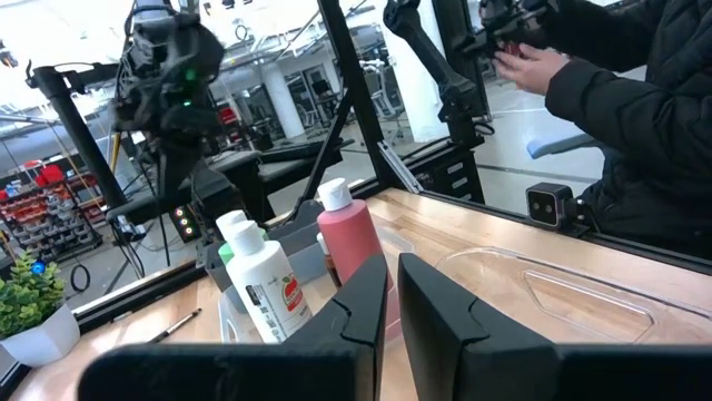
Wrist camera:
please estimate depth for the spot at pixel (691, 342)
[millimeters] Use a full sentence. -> From where the picture was taken, the spot at pixel (691, 342) is about 261 millimeters away.
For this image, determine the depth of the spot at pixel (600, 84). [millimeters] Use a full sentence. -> Measured from the camera, the spot at pixel (600, 84) is 489 millimeters away.
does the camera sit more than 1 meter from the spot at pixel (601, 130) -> No
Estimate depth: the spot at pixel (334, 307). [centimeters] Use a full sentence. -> The spot at pixel (334, 307) appears at a camera distance of 7.0 centimeters.
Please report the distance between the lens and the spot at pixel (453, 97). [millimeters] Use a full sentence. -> The distance between the lens and the spot at pixel (453, 97) is 855 millimeters.
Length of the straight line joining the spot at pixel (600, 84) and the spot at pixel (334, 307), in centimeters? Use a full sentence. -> Going straight from the spot at pixel (600, 84) to the spot at pixel (334, 307) covers 56.7 centimeters.
